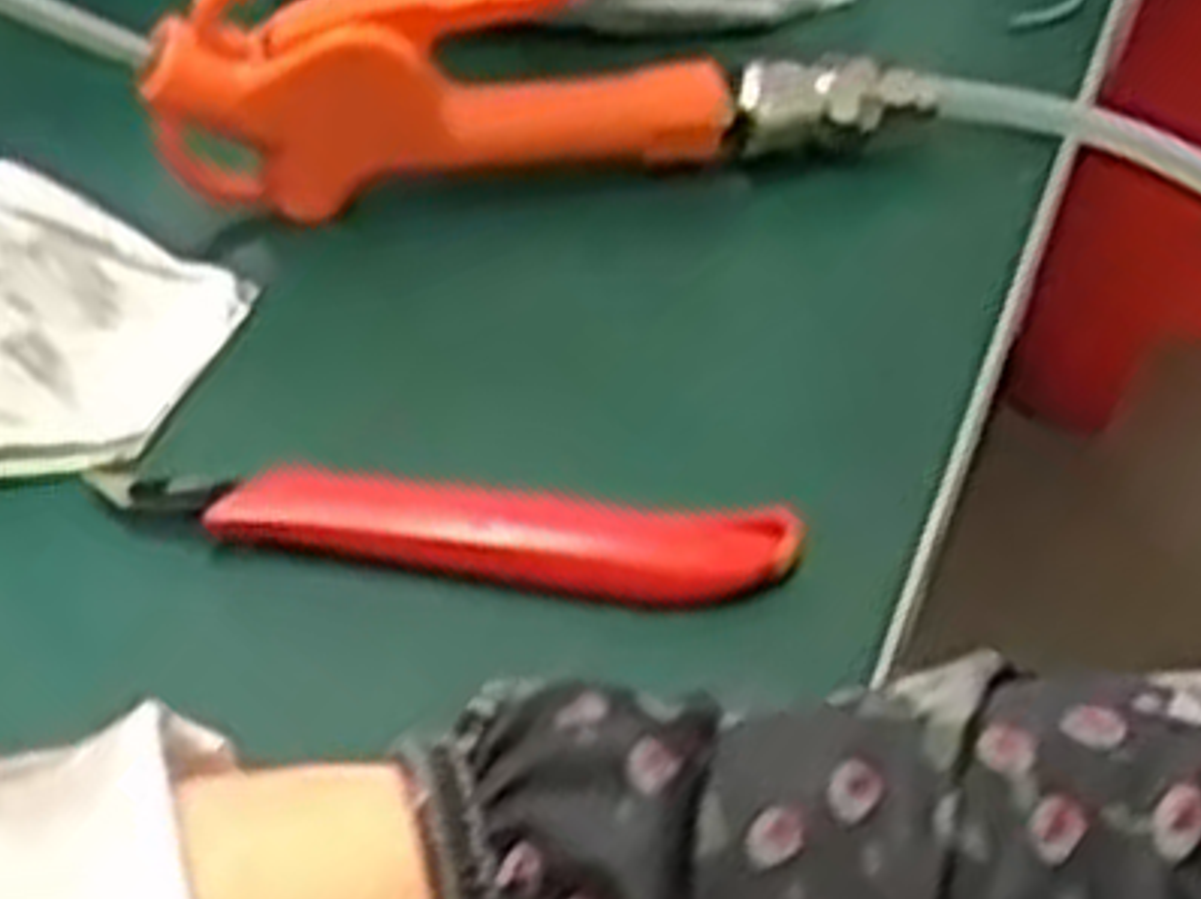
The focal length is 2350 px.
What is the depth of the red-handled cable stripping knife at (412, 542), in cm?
50.0
